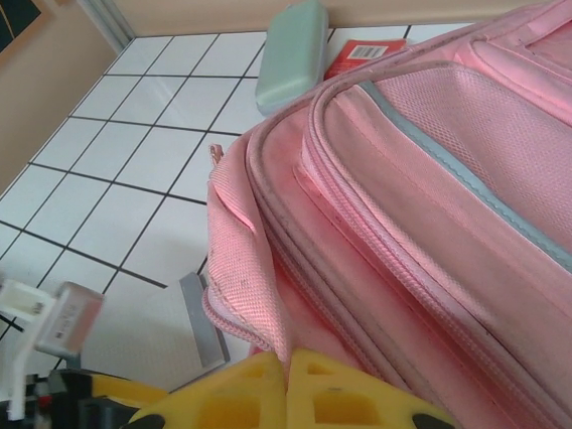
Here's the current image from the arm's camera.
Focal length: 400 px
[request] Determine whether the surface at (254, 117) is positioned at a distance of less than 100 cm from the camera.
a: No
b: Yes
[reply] b
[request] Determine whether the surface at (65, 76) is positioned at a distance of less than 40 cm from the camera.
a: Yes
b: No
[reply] b
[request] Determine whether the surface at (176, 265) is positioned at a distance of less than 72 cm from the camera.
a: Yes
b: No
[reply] a
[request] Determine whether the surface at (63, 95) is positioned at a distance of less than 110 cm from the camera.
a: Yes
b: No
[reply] a
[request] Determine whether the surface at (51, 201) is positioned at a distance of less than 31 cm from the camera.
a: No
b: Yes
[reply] a
